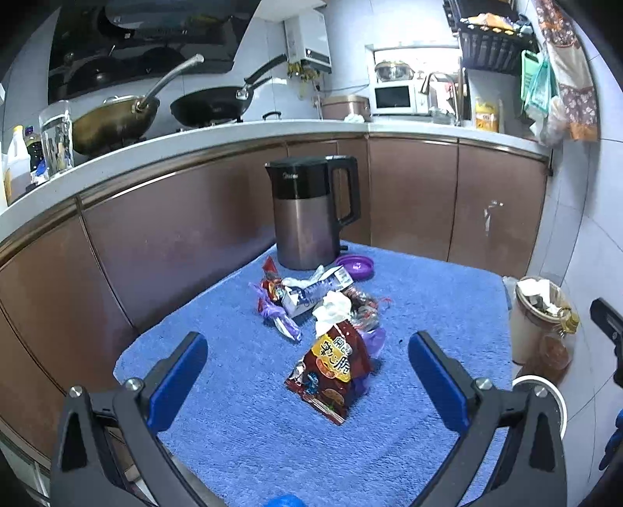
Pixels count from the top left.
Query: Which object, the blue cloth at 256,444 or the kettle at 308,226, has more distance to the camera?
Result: Comparing the blue cloth at 256,444 with the kettle at 308,226, the object at greater depth is the kettle.
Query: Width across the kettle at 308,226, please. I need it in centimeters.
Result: For the kettle at 308,226, the width is 18.9 centimeters.
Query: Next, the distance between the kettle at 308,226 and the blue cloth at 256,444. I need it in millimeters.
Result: The blue cloth at 256,444 lies at a distance from the kettle at 308,226 of about 407 millimeters.
